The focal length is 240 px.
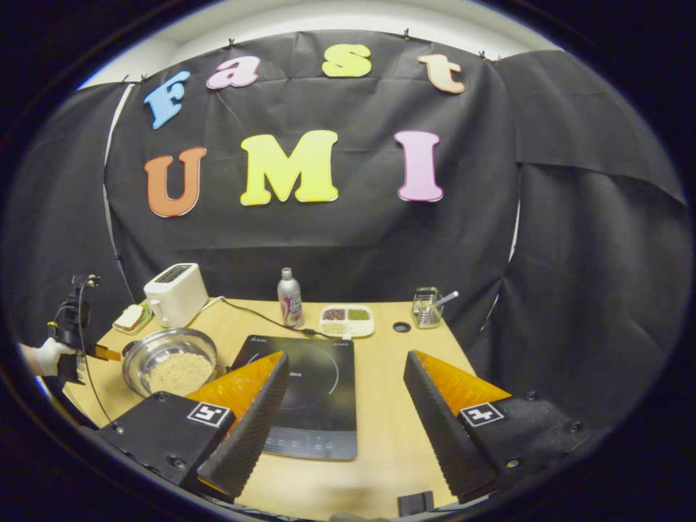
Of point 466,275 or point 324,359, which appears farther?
point 466,275

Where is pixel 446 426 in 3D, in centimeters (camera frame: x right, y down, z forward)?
(3.9, 7.2, 6.2)

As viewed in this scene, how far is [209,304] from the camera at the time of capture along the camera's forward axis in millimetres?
747

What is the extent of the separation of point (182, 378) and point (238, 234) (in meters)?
0.585

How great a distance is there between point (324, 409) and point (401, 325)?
1.253ft

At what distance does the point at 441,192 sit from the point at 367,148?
30.6 cm

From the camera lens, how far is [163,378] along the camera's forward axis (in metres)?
0.364

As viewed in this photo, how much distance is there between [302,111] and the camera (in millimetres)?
655

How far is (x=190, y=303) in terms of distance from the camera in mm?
638

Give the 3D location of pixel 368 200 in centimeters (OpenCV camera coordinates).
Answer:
(6.9, -23.0, 76.0)

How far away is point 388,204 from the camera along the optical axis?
2.502 ft

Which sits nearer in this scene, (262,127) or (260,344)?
(260,344)

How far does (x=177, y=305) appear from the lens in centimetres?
56.6

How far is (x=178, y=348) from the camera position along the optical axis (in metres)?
0.467

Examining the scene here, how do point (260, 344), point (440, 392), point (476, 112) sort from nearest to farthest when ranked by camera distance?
point (440, 392), point (260, 344), point (476, 112)

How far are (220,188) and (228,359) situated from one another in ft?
2.130

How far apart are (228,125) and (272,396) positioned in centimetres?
95.1

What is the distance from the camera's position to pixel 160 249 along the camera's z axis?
77.8cm

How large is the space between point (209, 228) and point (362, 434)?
87.3 centimetres

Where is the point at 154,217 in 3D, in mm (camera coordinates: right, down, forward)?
(-832, -218, 730)

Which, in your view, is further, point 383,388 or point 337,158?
point 337,158

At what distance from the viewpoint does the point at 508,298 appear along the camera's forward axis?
0.792 m

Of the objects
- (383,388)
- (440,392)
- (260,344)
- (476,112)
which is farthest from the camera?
(476,112)
